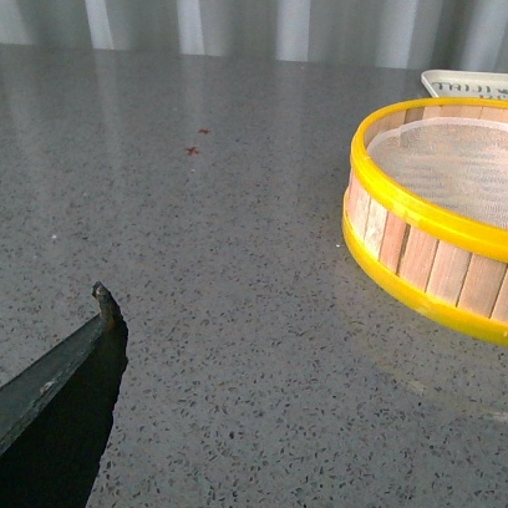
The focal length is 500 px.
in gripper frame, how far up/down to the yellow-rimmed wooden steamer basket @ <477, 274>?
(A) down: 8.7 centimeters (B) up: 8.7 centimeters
A
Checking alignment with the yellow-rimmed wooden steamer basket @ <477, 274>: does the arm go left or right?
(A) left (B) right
B
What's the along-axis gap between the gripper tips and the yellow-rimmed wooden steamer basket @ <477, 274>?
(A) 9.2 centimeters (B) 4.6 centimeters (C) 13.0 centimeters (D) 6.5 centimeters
C
